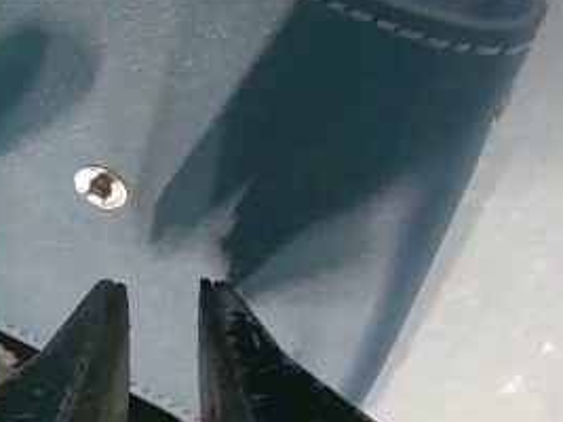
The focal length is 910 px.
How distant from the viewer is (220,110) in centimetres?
12.5

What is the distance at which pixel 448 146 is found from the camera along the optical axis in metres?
0.119

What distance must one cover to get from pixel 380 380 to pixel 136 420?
7.3cm

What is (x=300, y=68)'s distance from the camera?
0.117 meters

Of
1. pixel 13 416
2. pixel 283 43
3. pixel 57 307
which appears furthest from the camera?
pixel 57 307

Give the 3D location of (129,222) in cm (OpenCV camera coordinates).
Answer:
(-2.5, 0.2, 14.6)

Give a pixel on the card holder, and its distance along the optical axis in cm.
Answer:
(214, 104), 12.5 cm

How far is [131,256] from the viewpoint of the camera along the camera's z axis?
151 mm

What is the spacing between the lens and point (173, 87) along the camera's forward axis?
125 mm

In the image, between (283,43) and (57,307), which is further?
(57,307)

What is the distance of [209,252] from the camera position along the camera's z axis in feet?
0.473

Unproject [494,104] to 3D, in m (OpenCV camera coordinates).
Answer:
(0.026, -0.013, 0.116)

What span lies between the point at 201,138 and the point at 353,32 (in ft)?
0.096

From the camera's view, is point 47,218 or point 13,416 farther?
point 47,218

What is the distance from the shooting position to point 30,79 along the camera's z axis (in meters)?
0.134

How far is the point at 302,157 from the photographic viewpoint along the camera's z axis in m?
0.126

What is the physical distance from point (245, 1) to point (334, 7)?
0.011 m

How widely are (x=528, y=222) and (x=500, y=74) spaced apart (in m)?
0.036
